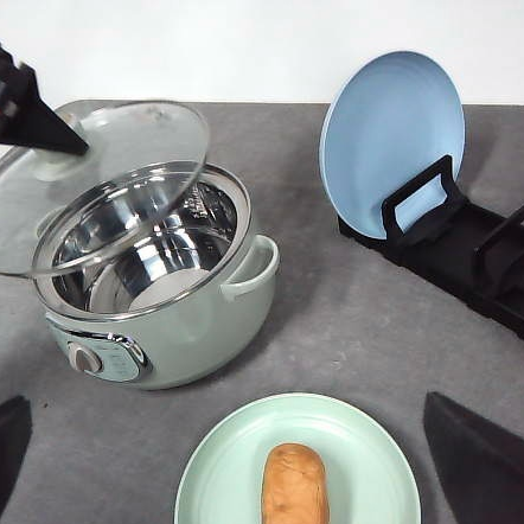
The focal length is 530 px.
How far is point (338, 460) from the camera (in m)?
0.470
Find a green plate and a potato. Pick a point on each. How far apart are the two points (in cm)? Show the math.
Green plate: pixel (374, 498), depth ≈ 44.1 cm
Potato: pixel (294, 497), depth ≈ 41.4 cm
Difference in the image plane ≈ 6.9 cm
Depth difference = 44.1 - 41.4 = 2.7 cm
Straight-line distance = √(difference in the image plane² + depth difference²) = √(6.9² + 2.7²) = 7.4 cm
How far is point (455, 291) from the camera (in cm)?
55.9
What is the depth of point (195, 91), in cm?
100.6
